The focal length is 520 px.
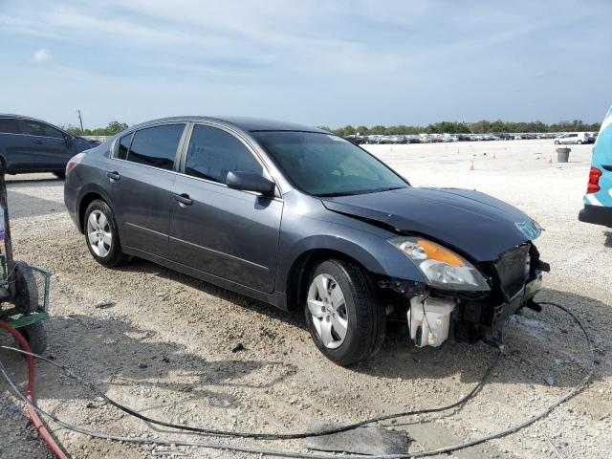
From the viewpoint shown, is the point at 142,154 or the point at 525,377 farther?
the point at 142,154

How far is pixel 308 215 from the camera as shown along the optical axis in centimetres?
365

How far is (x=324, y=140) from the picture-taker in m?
4.86

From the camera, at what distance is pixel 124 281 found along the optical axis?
17.2ft

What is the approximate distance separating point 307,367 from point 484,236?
1497mm

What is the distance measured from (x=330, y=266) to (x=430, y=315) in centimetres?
73

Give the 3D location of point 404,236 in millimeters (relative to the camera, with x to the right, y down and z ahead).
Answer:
(626, 46, 3316)

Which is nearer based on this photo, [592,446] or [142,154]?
[592,446]

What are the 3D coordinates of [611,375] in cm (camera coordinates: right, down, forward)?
(209, 100, 355)

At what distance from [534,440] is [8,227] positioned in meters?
3.46

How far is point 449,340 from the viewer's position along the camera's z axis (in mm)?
3527

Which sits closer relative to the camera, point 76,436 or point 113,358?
point 76,436

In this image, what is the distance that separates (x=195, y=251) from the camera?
4.38 meters

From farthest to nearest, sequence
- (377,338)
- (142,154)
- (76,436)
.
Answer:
(142,154), (377,338), (76,436)

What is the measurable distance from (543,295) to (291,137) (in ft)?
9.41

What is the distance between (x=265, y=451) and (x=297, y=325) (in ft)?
5.32

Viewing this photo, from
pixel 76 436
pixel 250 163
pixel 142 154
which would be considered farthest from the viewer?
pixel 142 154

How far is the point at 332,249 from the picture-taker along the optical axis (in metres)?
3.45

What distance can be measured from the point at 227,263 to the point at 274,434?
5.25 ft

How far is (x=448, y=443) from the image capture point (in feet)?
9.30

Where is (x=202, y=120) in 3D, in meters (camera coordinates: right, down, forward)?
(-0.94, -0.99, 4.70)

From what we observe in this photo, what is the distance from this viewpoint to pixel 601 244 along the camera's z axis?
7.16m

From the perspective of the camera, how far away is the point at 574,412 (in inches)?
123
